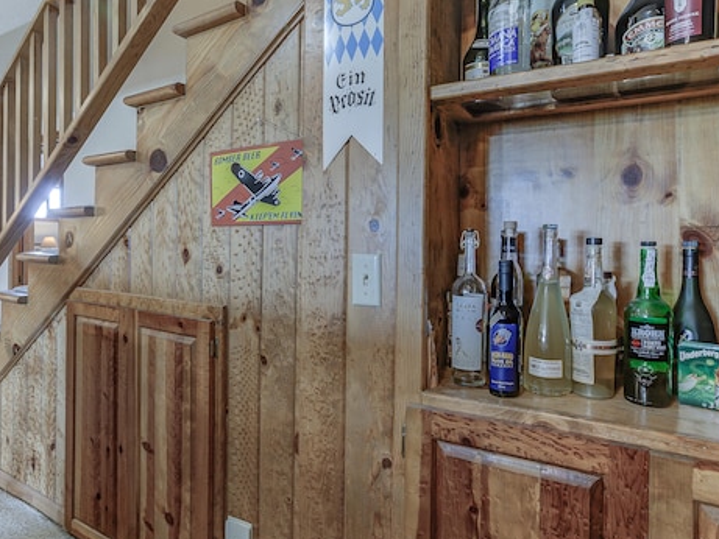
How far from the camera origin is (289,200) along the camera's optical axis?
132 centimetres

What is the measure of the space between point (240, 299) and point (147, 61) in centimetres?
239

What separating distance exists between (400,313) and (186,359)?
0.80 meters

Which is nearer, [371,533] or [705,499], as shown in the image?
[705,499]

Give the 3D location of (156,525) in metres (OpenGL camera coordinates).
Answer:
(-0.69, -0.87, -1.69)

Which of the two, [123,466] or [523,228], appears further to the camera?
[123,466]

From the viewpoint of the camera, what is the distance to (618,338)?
3.46ft

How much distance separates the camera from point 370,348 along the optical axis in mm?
1181

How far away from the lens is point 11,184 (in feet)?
7.38

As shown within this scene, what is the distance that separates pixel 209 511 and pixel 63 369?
3.26ft

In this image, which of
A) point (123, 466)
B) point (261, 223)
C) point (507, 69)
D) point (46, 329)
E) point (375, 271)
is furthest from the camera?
point (46, 329)

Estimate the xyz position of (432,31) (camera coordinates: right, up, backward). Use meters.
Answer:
(0.17, 0.54, -1.07)

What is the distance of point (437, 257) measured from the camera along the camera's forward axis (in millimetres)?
1128

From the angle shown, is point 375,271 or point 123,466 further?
point 123,466

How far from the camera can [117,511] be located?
1821 mm

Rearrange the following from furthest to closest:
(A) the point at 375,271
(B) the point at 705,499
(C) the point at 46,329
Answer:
1. (C) the point at 46,329
2. (A) the point at 375,271
3. (B) the point at 705,499

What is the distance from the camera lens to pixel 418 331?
42.9 inches

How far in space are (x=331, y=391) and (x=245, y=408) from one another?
1.12 ft

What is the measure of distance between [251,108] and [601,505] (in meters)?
1.28

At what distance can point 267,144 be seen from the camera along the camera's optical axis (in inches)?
53.9

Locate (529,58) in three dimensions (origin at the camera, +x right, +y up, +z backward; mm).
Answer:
(366, 456, -1016)

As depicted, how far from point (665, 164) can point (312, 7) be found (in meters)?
0.94

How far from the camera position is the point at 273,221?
53.7 inches
